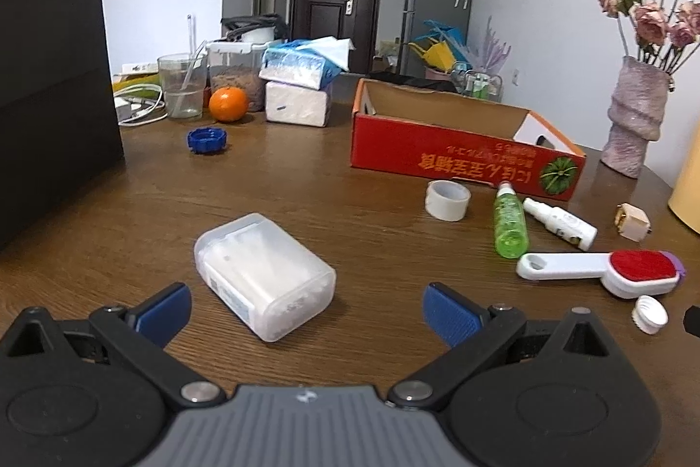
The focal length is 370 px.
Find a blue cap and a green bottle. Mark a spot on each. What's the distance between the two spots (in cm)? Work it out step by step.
Blue cap: pixel (211, 138), depth: about 49.5 cm
Green bottle: pixel (511, 242), depth: about 30.2 cm
Offset in the image plane: about 34.8 cm
Depth offset = 49.5 - 30.2 = 19.3 cm
Distance = sqrt(offset in the image plane^2 + depth offset^2) = sqrt(34.8^2 + 19.3^2) = 39.8 cm
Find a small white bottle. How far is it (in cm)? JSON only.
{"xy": [558, 220], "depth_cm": 33.8}
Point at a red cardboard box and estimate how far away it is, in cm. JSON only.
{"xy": [408, 131], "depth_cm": 41.9}
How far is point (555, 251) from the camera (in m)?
0.322
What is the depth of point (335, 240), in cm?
32.7
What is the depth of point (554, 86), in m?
1.315
